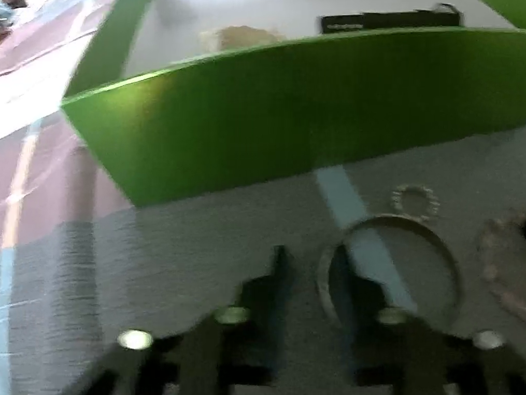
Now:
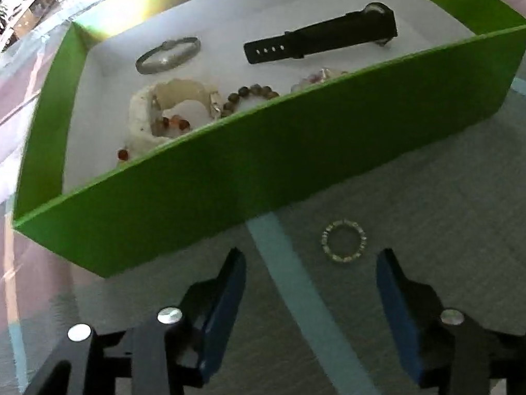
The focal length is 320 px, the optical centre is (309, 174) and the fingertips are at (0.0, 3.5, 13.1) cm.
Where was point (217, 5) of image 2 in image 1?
out of view
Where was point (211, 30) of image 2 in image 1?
[279, 2]
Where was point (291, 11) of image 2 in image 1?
[360, 0]
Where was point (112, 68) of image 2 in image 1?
[174, 18]
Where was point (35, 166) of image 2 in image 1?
[97, 58]
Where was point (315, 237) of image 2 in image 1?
[385, 196]
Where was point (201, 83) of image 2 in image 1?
[273, 34]
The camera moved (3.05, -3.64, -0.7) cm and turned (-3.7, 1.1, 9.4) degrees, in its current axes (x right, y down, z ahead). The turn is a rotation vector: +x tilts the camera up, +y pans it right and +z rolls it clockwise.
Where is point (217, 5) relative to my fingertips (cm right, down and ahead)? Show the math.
Same point in image 1: out of view, so can't triangulate
Depth by eye ≈ 25.0 cm
Right of the camera ≈ -8.3 cm
Down from the camera ≈ -15.2 cm
Offset = (right, down, depth) − fingertips = (-8.3, -15.2, 25.0) − (0.0, 3.5, 13.1) = (-8.3, -18.7, 11.9) cm
Between the fingers? no
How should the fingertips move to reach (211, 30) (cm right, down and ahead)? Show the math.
Same point in image 1: (279, 2)
Lens distortion: large, but it has little effect on this depth
Without the rotation = (279, 2) rotated by (3.7, -1.1, -9.4) degrees = (241, -18)
Parallax in y = -18 − 30 = -48 px
Pixels from centre = -18 − 174 = -192 px
Depth = (focal length × move down − pixels from centre × move ahead) ÷ parallax = (320 × (-3.64) − (-192) × (-0.7)) ÷ (-48) = (-1164.8 − 134.4) ÷ (-48) = -1299.2 ÷ (-48) = 27.1 cm
Right of the camera ≈ -9.4 cm
Down from the camera ≈ -13.6 cm
Offset = (right, down, depth) − fingertips = (-9.4, -13.6, 27.1) − (0.0, 3.5, 13.1) = (-9.4, -17.1, 14.0) cm
Between the fingers? no
